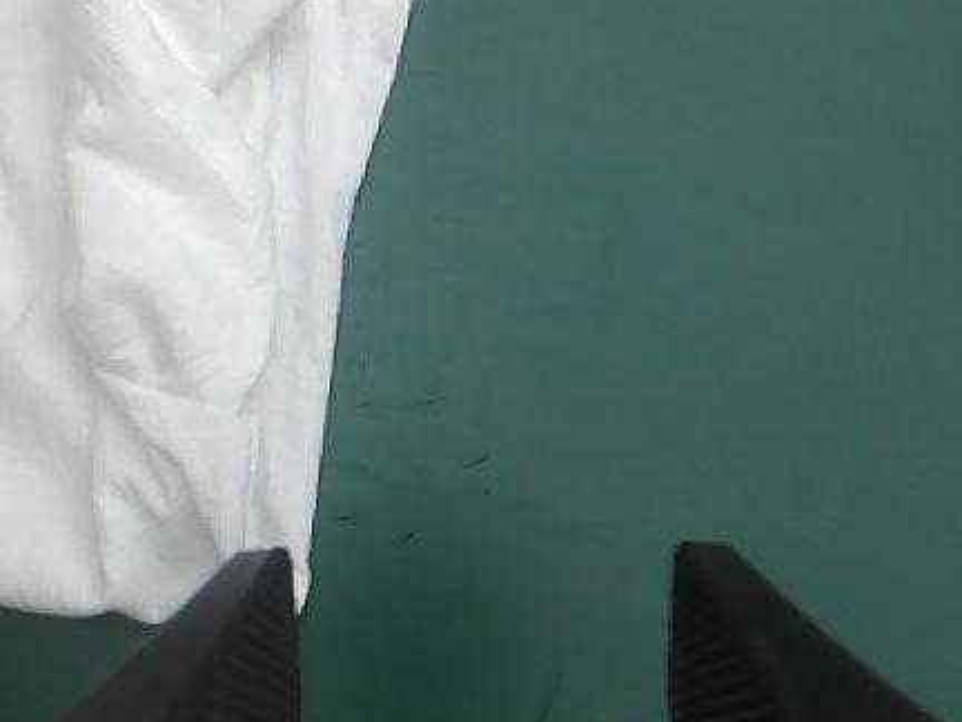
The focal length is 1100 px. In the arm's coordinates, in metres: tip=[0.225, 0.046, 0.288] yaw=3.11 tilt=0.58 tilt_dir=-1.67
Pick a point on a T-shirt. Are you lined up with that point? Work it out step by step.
T-shirt: at (70, 92)
Spot straight below the gripper: (429, 593)
Error right in the picture ≈ -0.113 m
Error up in the picture ≈ 0.146 m
Picture right, in the arm's axes = (cos(yaw), sin(yaw)) = (cos(3.11), sin(3.11)) = (-1.000, 0.032)
Picture up, in the arm's axes = (-sin(yaw), cos(yaw)) = (-0.032, -1.000)
Move = error right × picture right + error up × picture up = -0.113 × (-1.000, 0.032) + 0.146 × (-0.032, -1.000) = (0.108, -0.150) m
Goal = tip + move = (0.225, 0.046) + (0.108, -0.150) = (0.333, -0.104) m
Length of the move = √(0.108² + (-0.150)²) = 0.185 m
Lined up (within 0.02 m)? 0.185 ≥ 0.02, so no
